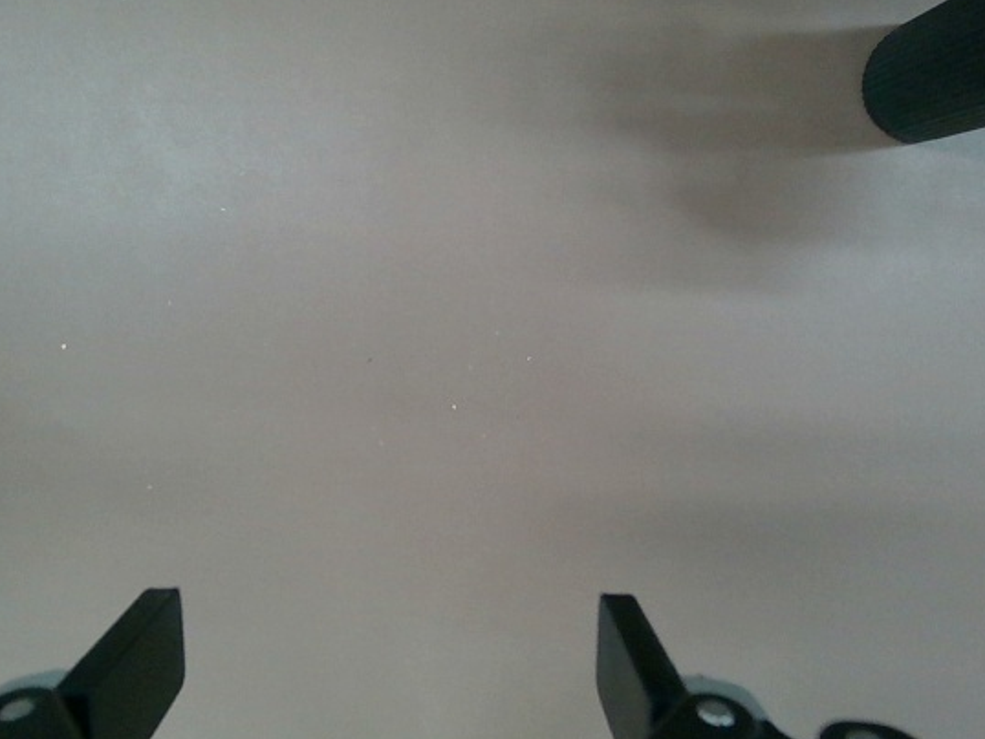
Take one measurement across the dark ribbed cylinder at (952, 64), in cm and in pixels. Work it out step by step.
Physical span: about 8.4 cm
Opposite edges: (938, 6), (969, 130)
Span in the image = sqrt((969 - 938)^2 + (130 - 6)^2) = 128 px
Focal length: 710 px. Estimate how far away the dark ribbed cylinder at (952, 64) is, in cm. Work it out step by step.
Depth = focal length * physical span / span in the image = 710 * 8.4 / 128 = 46.6 cm
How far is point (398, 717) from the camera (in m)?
0.670
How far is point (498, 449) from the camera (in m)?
0.627
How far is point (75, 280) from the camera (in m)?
0.618
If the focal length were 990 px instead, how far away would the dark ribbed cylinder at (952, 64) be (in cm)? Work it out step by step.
Depth = focal length * physical span / span in the image = 990 * 8.4 / 128 = 65.0 cm
